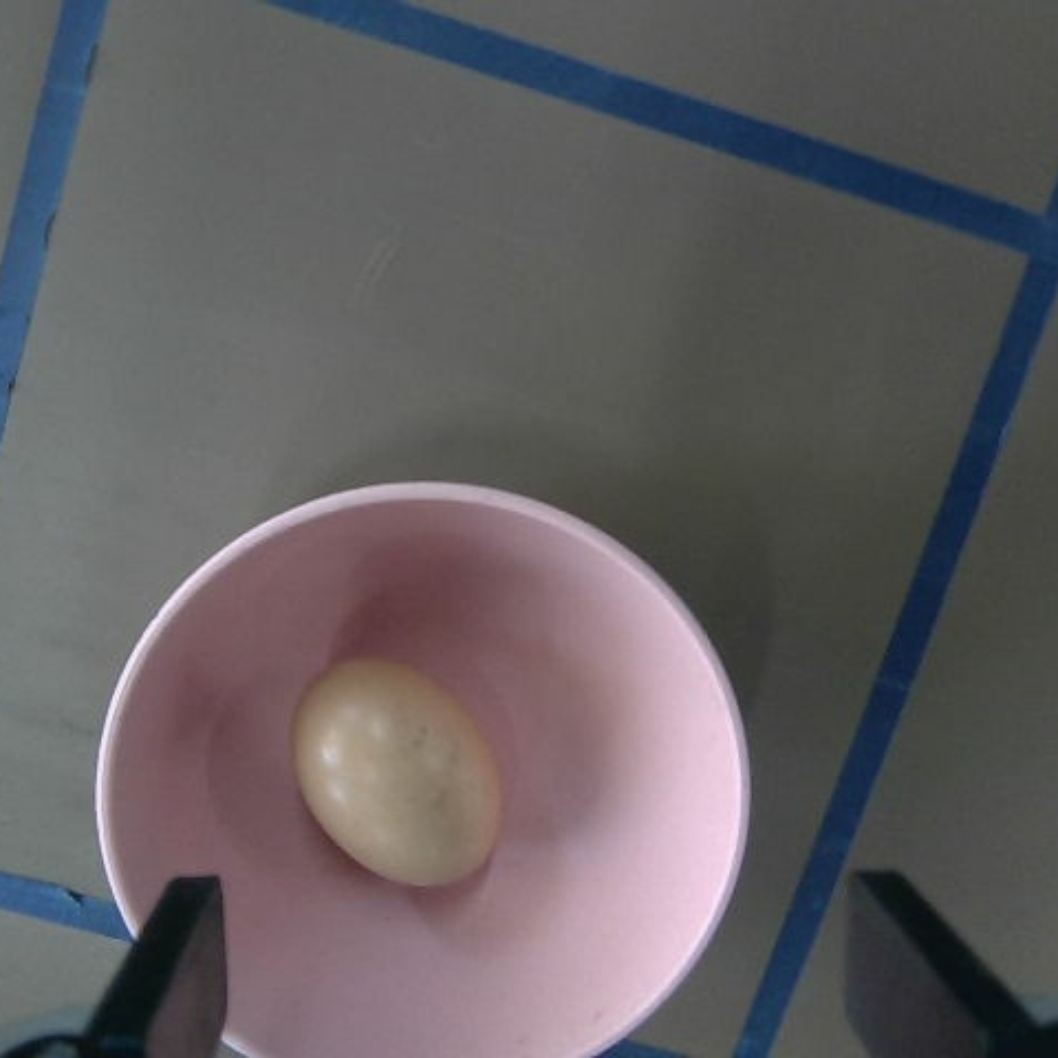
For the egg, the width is 5.9 centimetres.
